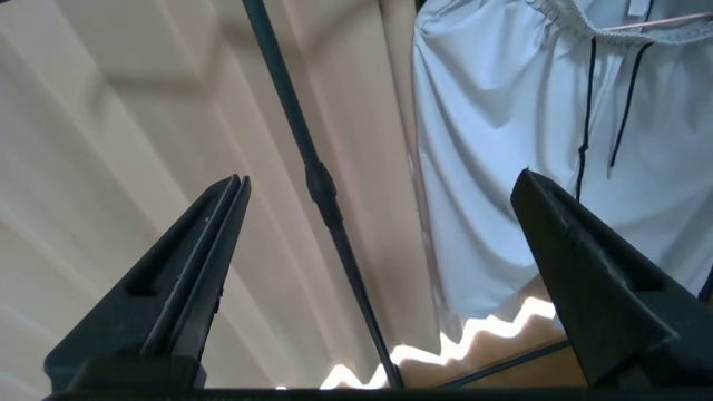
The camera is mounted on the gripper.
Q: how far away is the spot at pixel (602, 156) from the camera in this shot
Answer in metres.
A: about 0.584 m
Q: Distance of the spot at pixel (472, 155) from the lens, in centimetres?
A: about 64.9 cm
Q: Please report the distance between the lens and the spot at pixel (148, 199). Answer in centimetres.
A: about 67.4 cm
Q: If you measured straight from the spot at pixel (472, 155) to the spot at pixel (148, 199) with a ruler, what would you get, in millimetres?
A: about 607 mm
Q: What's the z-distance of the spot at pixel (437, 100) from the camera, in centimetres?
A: about 63.1 cm
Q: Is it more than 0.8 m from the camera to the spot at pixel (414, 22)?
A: no
